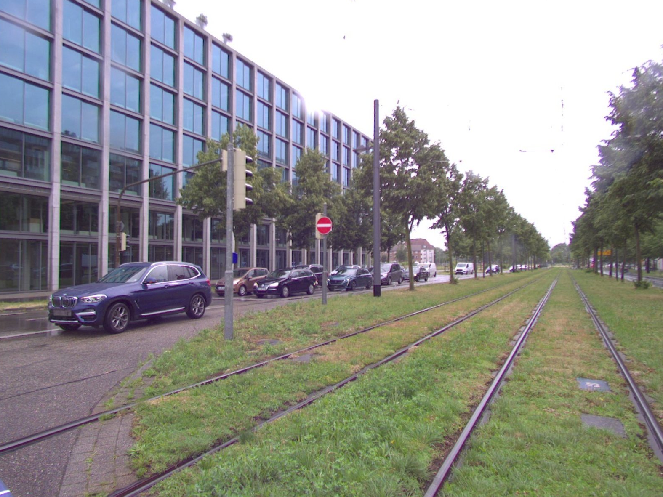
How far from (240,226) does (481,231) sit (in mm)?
24824

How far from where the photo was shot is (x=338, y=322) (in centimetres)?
1127

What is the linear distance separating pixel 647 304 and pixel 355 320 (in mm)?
13829

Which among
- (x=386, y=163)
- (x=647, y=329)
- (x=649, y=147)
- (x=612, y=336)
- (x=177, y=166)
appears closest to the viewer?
(x=612, y=336)

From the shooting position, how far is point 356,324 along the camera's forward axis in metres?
10.7

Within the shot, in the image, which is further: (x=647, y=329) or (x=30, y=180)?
(x=30, y=180)

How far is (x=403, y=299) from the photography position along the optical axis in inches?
788

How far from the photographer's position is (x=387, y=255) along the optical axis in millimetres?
56497

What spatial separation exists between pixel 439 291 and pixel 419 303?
960 centimetres

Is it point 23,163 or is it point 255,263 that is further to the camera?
point 255,263

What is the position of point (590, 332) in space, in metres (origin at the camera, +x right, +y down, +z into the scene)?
(5.94, 1.88, 10.15)

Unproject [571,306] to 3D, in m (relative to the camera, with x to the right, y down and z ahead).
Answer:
(9.28, 2.18, 17.11)

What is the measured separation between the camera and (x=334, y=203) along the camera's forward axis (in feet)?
128

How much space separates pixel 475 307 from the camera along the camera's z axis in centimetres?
1621

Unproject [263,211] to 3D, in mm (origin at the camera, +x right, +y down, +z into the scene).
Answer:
(-4902, -2600, 29863)

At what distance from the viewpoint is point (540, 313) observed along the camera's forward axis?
14.8m

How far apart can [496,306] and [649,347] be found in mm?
7857

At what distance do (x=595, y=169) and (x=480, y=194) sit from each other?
12.6 metres

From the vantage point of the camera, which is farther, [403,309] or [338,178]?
[338,178]

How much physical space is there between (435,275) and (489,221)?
17470mm

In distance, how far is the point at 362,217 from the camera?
4730 cm

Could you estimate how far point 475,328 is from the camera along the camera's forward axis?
34.2ft

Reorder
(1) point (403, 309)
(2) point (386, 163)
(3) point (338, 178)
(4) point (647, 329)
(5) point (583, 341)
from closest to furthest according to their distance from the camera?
(5) point (583, 341)
(4) point (647, 329)
(1) point (403, 309)
(2) point (386, 163)
(3) point (338, 178)
